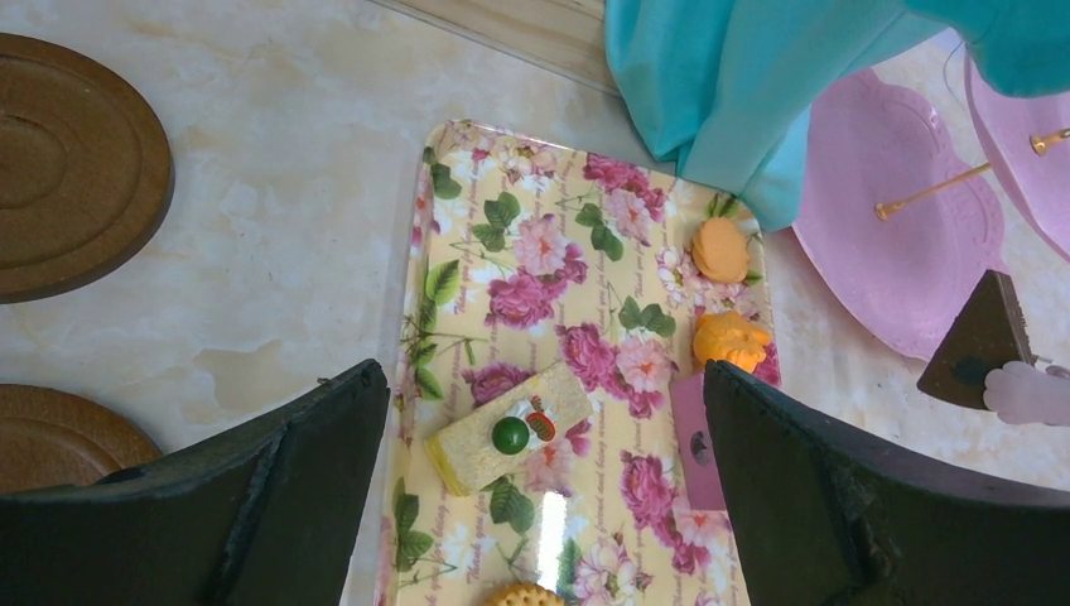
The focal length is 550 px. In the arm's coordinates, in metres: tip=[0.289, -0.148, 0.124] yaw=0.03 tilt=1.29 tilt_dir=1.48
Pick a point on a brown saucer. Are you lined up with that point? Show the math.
Brown saucer: pixel (87, 176)
Spot straight below the gripper: (469, 421)
Offset right in the image ≈ -0.153 m
Offset up in the image ≈ 0.087 m
Image right, in the arm's axes = (cos(yaw), sin(yaw)) = (cos(0.03), sin(0.03)) = (1.000, 0.030)
Image up, in the arm's axes = (-sin(yaw), cos(yaw)) = (-0.030, 1.000)
Move = offset right × image right + offset up × image up = -0.153 × (1.000, 0.030) + 0.087 × (-0.030, 1.000) = (-0.156, 0.082) m
New position = tip + move = (0.289, -0.148) + (-0.156, 0.082) = (0.133, -0.066) m
Distance to move = √((-0.156)² + 0.082²) = 0.176 m
Lined up (within 0.02 m)? 0.176 ≥ 0.02, so no
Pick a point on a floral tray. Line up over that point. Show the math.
Floral tray: pixel (555, 277)
Spot straight below the gripper: (469, 421)
Offset right in the image ≈ 0.050 m
Offset up in the image ≈ 0.085 m
Image right, in the arm's axes = (cos(yaw), sin(yaw)) = (cos(0.03), sin(0.03)) = (1.000, 0.030)
Image up, in the arm's axes = (-sin(yaw), cos(yaw)) = (-0.030, 1.000)
Move = offset right × image right + offset up × image up = 0.050 × (1.000, 0.030) + 0.085 × (-0.030, 1.000) = (0.047, 0.087) m
New position = tip + move = (0.289, -0.148) + (0.047, 0.087) = (0.336, -0.061) m
Distance to move = √(0.047² + 0.087²) = 0.099 m
Already lined up (within 0.02 m)? 0.099 ≥ 0.02, so no
